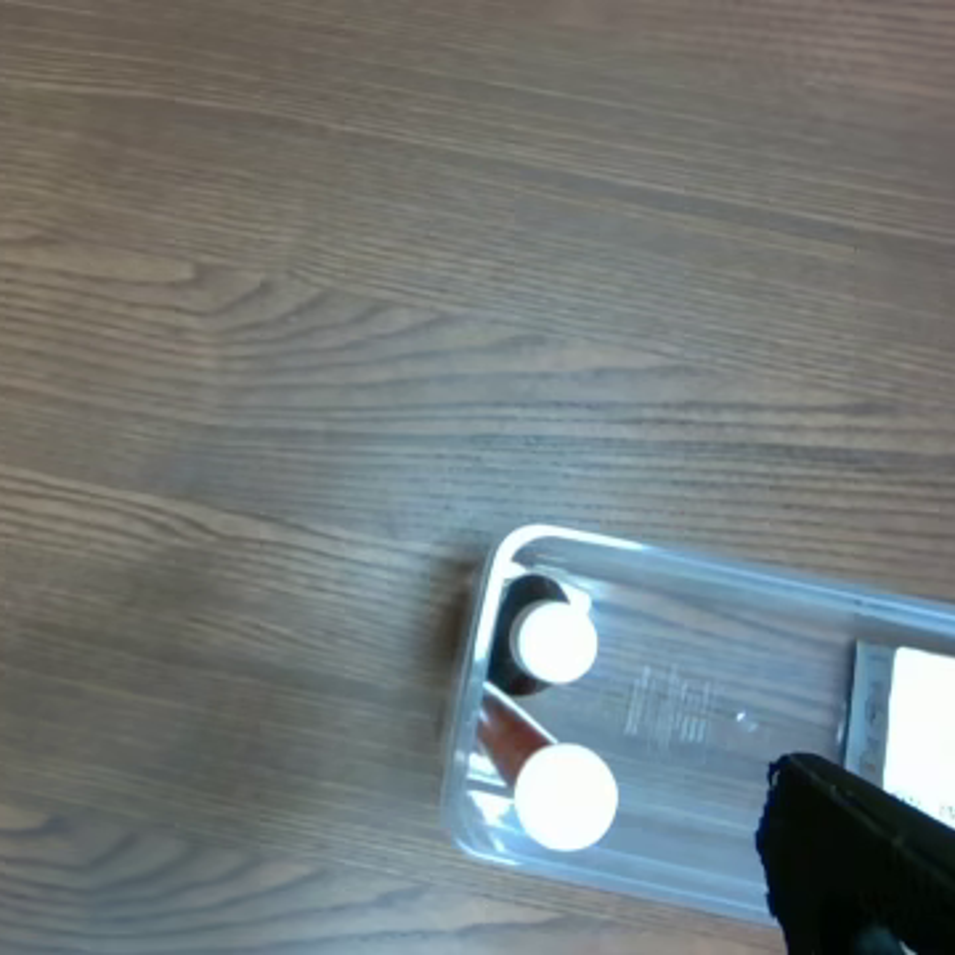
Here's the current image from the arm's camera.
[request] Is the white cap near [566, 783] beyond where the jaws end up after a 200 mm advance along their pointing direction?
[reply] no
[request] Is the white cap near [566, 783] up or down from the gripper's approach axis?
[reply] Down.
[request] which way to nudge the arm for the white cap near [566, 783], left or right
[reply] Right.
